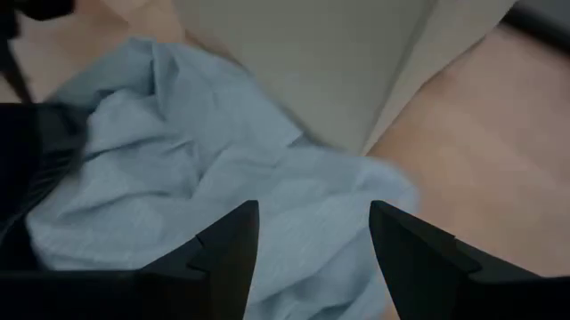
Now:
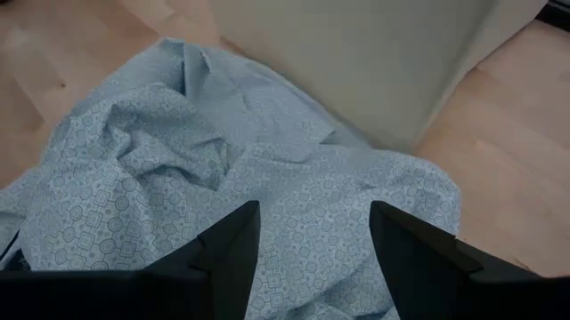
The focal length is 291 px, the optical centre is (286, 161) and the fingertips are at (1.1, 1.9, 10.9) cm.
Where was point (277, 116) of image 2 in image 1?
[246, 118]
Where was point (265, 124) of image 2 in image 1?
[236, 127]
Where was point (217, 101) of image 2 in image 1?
[188, 101]
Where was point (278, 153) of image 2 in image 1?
[250, 156]
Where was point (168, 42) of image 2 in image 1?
[137, 40]
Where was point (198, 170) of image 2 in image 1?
[171, 173]
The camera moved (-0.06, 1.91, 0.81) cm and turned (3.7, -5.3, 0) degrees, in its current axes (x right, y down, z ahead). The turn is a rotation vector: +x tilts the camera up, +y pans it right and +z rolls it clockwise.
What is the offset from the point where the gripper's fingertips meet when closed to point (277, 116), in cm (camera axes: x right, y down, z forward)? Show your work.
Same point in image 1: (246, 118)
Lens distortion: small
Corrected for the turn = (246, 118) rotated by (-3.7, 5.3, 0) degrees = (273, 137)
Disparity in y = 137 - 116 = 21 px
Pixels from centre = 137 - 161 = -24 px
Depth = (focal length * move down - pixels from centre * move ahead) / disparity = (291 * 1.91 - (-24) * 0.81) / 21 = (555.81 - (-19.44)) / 21 = 575.25 / 21 = 27.4 cm
Right of the camera = (x - centre x) * depth / focal length = (277 - 286) * 27.4 / 291 = -0.8 cm
Down from the camera = (y - centre y) * depth / focal length = (116 - 161) * 27.4 / 291 = -4.2 cm
From the fingertips = (right, down, depth) - fingertips = (-0.8, -4.2, 27.4) - (1.1, 1.9, 10.9) = (-1.9, -6.1, 16.5) cm
If I closed now, would that point be between the fingertips? no
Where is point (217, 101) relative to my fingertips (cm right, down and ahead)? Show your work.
Same point in image 1: (188, 101)
Lens distortion: small
Corrected for the turn = (188, 101) rotated by (-3.7, 5.3, 0) degrees = (218, 122)
Disparity in y = 122 - 101 = 21 px
Pixels from centre = 122 - 161 = -39 px
Depth = (focal length * move down - pixels from centre * move ahead) / disparity = (291 * 1.91 - (-39) * 0.81) / 21 = (555.81 - (-31.59)) / 21 = 587.4 / 21 = 28.0 cm
Right of the camera = (x - centre x) * depth / focal length = (217 - 286) * 28.0 / 291 = -6.6 cm
Down from the camera = (y - centre y) * depth / focal length = (101 - 161) * 28.0 / 291 = -5.8 cm
From the fingertips = (right, down, depth) - fingertips = (-6.6, -5.8, 28.0) - (1.1, 1.9, 10.9) = (-7.7, -7.7, 17.1) cm
If I closed now, would that point be between the fingertips? no
